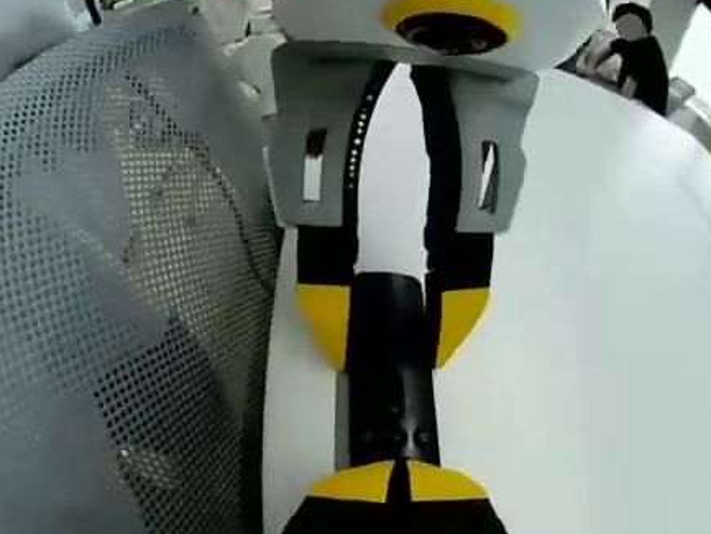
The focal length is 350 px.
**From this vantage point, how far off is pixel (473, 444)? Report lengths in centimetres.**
About 13.3 centimetres from the camera.

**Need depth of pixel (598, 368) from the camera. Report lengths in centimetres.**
I'd say 15.7 centimetres.

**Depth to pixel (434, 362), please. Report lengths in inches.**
Pixel (434, 362) sits about 5.8 inches away.

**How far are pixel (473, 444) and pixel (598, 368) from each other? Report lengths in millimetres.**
Around 93 millimetres, point to point.

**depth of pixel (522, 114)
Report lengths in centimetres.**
The depth is 10.3 centimetres.

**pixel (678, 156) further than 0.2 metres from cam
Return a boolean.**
True

